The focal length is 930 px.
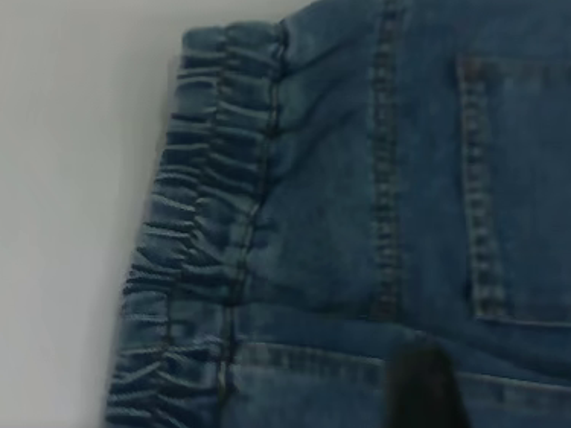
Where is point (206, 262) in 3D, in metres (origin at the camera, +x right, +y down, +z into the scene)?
(-0.030, 0.019, 0.352)

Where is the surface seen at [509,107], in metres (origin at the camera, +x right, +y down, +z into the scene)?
(0.097, -0.046, 0.408)

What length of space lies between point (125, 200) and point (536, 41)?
19.6 centimetres

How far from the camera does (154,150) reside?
386 mm

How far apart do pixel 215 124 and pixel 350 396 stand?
0.385 ft

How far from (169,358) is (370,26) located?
165 mm

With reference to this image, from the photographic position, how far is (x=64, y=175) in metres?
0.374

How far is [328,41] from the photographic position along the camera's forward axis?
0.387 m

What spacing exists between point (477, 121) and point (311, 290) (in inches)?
4.37

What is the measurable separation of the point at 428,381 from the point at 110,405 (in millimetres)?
234

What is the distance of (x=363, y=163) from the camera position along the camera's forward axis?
37.9 centimetres

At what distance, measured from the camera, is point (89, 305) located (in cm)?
36.0

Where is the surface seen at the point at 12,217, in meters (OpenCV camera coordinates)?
(-0.107, 0.001, 0.364)

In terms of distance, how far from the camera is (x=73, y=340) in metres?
0.355

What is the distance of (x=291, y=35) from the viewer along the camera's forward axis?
382mm

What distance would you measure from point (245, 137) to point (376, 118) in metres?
0.058

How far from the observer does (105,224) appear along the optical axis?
0.372m

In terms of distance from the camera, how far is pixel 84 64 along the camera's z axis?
0.392m
